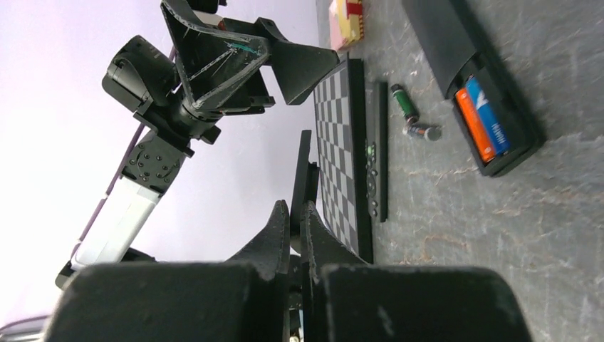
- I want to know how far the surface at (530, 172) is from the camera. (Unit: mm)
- 142 millimetres.
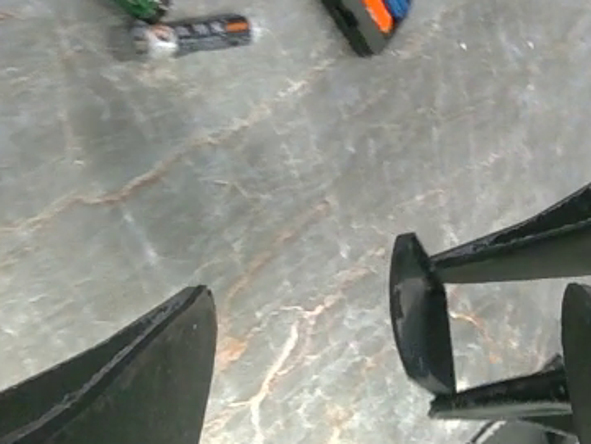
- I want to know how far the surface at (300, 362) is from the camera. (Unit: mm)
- 281 millimetres.
